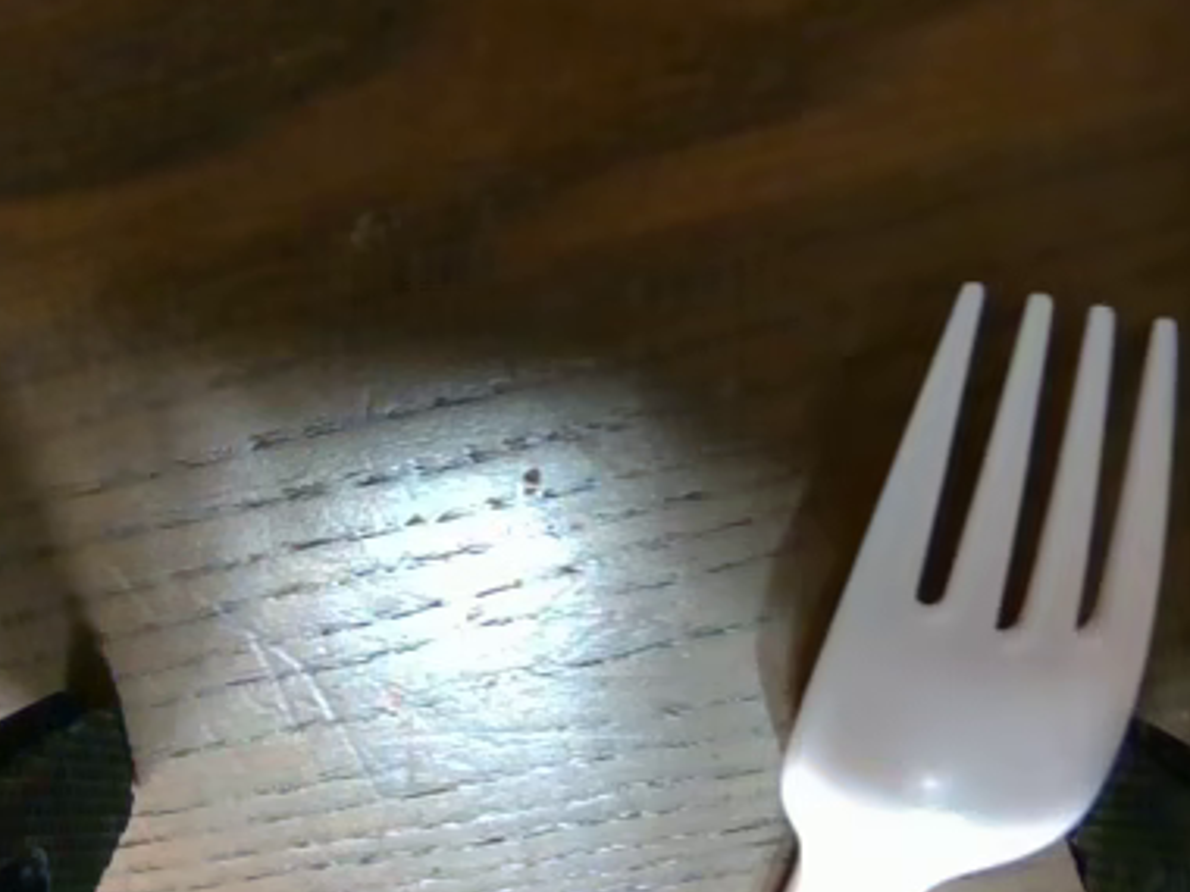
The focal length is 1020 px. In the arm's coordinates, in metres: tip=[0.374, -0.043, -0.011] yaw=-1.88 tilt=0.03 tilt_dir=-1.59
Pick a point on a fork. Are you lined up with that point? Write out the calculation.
Fork: at (978, 683)
Spot straight below the gripper: (589, 765)
Error right in the image ~ 0.030 m
Error up in the image ~ 0.018 m
Image right, in the arm's axes = (cos(yaw), sin(yaw)) = (cos(-1.88), sin(-1.88)) = (-0.304, -0.953)
Image up, in the arm's axes = (-sin(yaw), cos(yaw)) = (0.953, -0.304)
Move = error right * image right + error up * image up = 0.030 * (-0.304, -0.953) + 0.018 * (0.953, -0.304) = (0.008, -0.034) m
Target = tip + move = (0.374, -0.043) + (0.008, -0.034) = (0.382, -0.077) m
Length of the move = sqrt(0.008**2 + (-0.034)**2) = 0.035 m
Lined up (within 0.02 m)? 0.035 >= 0.02, so no
